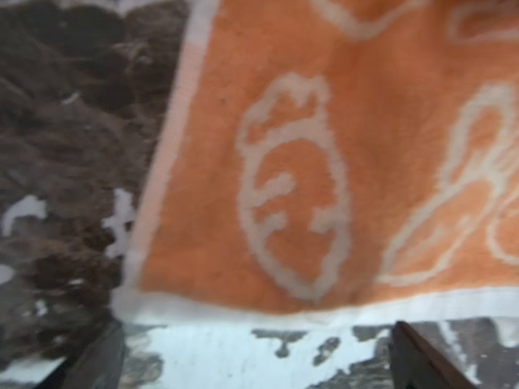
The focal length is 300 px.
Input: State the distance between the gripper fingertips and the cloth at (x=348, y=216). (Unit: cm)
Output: The cloth at (x=348, y=216) is 4.9 centimeters away.
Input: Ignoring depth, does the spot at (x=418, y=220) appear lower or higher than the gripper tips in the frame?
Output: In the frame, the spot at (x=418, y=220) appears higher than the gripper tips.
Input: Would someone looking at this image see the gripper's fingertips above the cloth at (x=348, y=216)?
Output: No.
